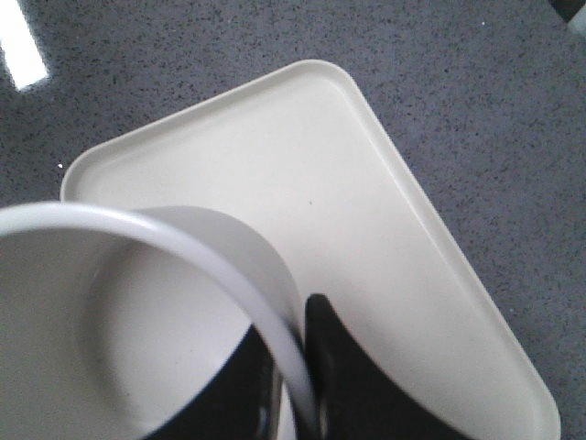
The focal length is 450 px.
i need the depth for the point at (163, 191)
The z-distance from the camera to the point at (163, 191) is 31.7 centimeters.
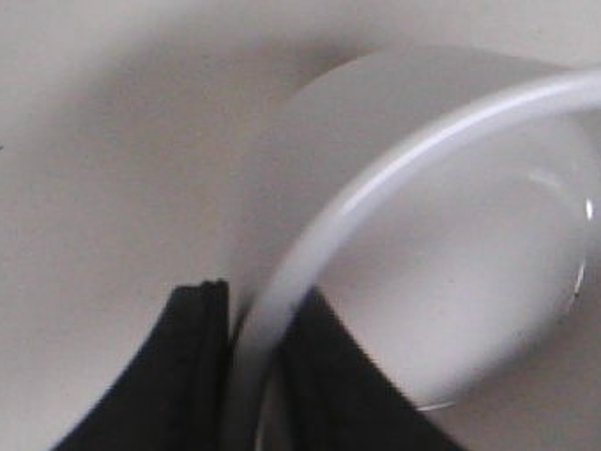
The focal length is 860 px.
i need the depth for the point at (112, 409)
The z-distance from the camera to the point at (112, 409) is 8.5 centimeters.
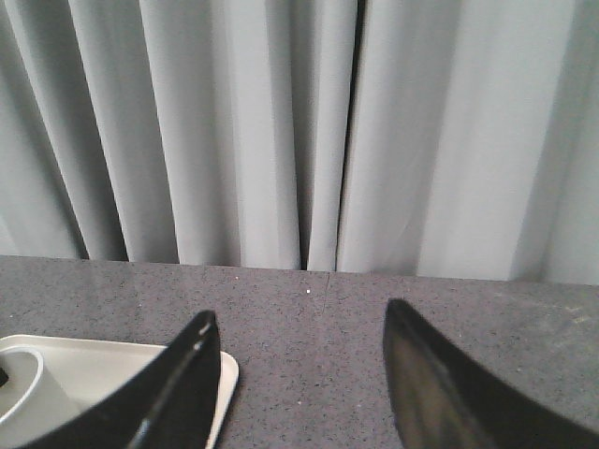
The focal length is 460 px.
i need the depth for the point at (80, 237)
The z-distance from the camera to the point at (80, 237) is 73.0 centimeters.
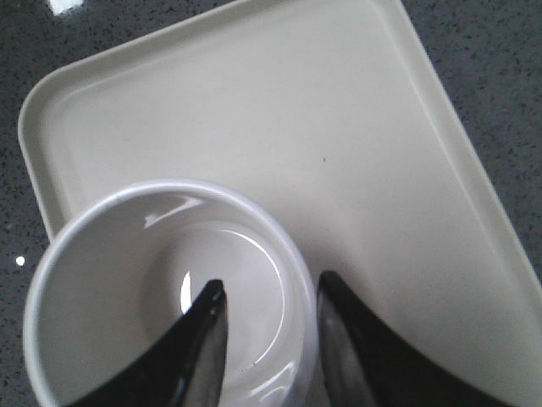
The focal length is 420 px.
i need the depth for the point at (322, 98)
The z-distance from the camera to the point at (322, 98) is 23.7 centimeters.
